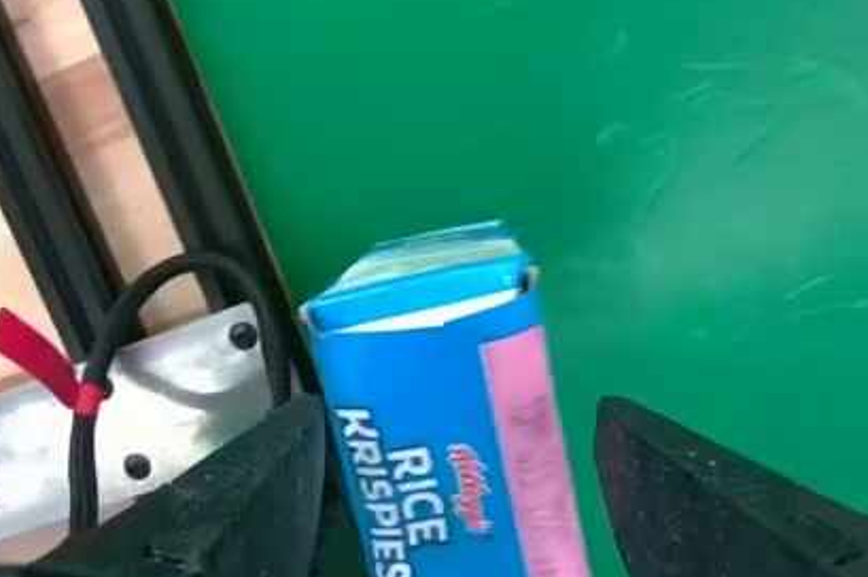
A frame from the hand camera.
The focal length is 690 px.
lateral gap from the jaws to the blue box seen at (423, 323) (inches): left by 0.2
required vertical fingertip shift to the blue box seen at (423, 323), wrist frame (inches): up by 0.5
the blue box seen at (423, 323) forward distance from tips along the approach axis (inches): 0.5
